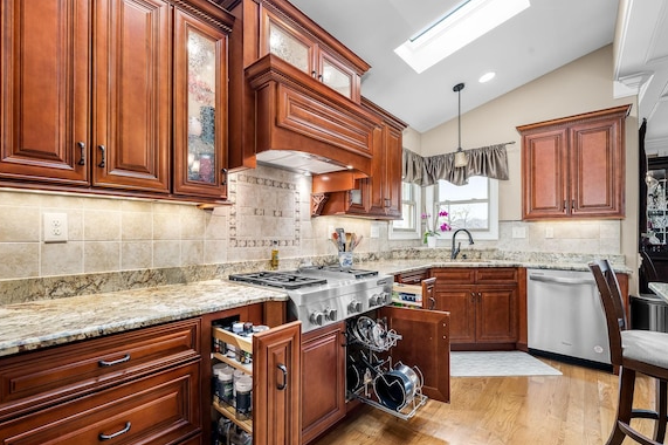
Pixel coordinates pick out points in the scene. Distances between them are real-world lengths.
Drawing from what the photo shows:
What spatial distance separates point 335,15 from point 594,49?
291 centimetres

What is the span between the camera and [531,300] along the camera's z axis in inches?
133

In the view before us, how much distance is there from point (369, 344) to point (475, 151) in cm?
296

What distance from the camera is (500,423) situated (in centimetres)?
215

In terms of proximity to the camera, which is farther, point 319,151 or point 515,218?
point 515,218

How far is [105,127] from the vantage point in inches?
54.0

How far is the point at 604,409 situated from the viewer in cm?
236

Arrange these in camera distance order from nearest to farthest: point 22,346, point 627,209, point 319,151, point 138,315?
point 22,346 → point 138,315 → point 319,151 → point 627,209

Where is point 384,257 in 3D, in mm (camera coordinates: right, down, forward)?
(555, 391, 3788)

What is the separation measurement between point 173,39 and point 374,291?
1.78 m

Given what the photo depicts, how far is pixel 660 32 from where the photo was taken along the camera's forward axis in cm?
247

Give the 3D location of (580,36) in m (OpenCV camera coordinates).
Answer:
(2.33, -1.75, 3.34)

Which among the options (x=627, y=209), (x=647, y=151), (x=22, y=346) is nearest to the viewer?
(x=22, y=346)

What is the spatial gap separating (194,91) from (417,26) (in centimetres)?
188

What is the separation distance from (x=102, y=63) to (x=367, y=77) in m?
2.26

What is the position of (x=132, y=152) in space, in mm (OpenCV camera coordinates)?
(-893, -307, 1455)

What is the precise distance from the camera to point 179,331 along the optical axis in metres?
1.28

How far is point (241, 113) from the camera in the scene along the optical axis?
72.1 inches

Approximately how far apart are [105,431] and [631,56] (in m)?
4.15

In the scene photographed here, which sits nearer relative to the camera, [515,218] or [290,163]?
[290,163]

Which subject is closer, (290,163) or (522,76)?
(290,163)

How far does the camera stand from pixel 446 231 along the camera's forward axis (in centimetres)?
430

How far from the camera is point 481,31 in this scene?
3.03 m
